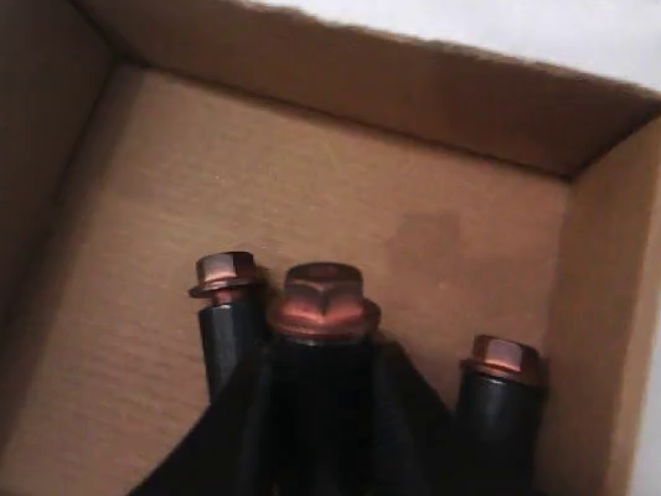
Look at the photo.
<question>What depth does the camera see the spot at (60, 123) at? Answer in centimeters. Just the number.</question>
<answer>16.4</answer>
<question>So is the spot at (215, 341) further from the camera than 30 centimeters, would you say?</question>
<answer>no</answer>
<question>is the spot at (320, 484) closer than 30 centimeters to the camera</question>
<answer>yes</answer>
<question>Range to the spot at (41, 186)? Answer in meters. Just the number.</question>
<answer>0.165</answer>
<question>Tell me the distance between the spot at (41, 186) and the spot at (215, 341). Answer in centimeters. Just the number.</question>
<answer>6.6</answer>
